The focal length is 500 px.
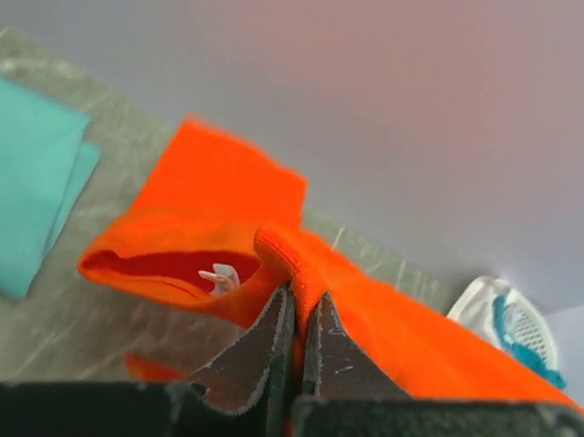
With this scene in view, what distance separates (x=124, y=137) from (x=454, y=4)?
0.394m

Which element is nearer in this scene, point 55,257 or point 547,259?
point 55,257

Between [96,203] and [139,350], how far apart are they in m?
0.165

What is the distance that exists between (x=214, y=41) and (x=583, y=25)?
381mm

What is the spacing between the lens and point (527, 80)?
0.538 metres

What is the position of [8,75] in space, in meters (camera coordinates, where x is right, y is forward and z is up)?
(-0.297, 0.547, 0.150)

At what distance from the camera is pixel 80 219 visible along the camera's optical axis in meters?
0.532

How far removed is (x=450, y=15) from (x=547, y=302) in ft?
2.220

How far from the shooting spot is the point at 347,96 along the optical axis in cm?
59.3

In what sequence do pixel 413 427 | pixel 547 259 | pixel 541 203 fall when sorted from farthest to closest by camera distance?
1. pixel 547 259
2. pixel 541 203
3. pixel 413 427

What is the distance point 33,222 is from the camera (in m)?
0.466

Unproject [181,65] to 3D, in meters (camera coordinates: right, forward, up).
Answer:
(-0.126, 0.588, 0.176)

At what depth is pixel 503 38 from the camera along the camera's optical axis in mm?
503

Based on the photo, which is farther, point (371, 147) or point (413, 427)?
point (371, 147)

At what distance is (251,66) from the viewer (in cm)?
57.7

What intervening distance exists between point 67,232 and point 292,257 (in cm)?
43.3

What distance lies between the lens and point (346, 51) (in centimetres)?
54.3

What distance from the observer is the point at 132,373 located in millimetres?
498

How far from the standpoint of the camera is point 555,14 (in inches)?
18.65

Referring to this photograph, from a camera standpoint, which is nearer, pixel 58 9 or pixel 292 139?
pixel 58 9

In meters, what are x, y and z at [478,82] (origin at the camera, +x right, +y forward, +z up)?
(0.210, 0.551, 0.153)

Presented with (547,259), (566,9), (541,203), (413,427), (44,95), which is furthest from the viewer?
(547,259)

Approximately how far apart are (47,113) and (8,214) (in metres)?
0.120
